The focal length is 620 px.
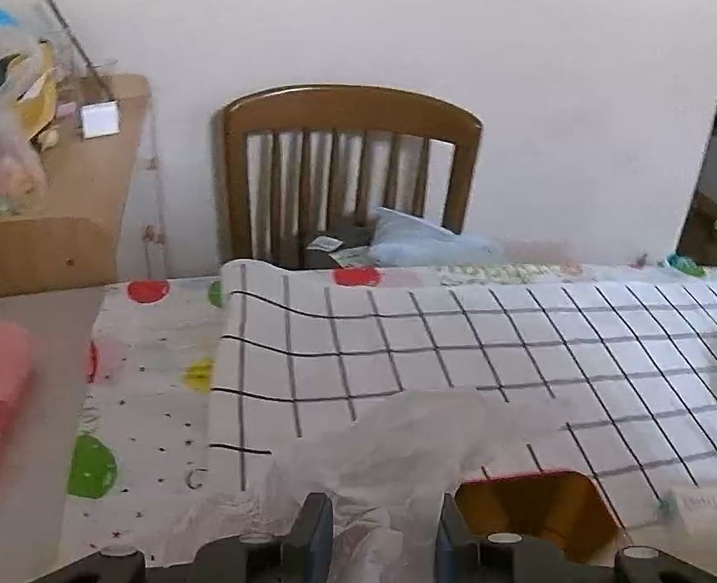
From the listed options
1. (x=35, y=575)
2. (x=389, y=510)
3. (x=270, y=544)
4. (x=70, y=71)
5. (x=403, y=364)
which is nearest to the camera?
(x=270, y=544)

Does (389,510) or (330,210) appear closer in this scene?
(389,510)

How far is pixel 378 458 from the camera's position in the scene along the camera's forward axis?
14.5cm

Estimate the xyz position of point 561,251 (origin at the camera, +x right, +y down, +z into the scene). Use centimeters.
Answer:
(48.5, -10.1, 144.9)

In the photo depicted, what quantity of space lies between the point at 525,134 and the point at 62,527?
1178 mm

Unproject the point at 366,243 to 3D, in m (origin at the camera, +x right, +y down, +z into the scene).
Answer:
(0.012, -0.082, 1.062)

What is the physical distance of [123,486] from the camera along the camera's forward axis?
354 mm

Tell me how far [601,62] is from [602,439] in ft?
3.44

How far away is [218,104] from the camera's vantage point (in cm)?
109.3

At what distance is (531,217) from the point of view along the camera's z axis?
1.38 metres

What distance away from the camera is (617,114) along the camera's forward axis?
127.9cm

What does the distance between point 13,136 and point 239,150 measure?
519mm

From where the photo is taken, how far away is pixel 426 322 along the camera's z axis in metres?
0.52

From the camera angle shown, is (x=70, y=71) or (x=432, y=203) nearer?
(x=70, y=71)

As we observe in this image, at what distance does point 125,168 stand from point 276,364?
41.5 centimetres

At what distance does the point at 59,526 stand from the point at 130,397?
116mm

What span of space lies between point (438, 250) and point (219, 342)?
60.5 centimetres

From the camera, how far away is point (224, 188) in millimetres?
1123

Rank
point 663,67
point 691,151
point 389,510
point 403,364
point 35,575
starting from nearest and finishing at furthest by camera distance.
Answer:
point 389,510
point 35,575
point 403,364
point 663,67
point 691,151

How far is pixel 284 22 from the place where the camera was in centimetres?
103.8

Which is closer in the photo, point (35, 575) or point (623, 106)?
point (35, 575)

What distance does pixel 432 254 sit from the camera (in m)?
1.02

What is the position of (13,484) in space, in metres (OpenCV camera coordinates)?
(-0.222, 0.117, 0.343)
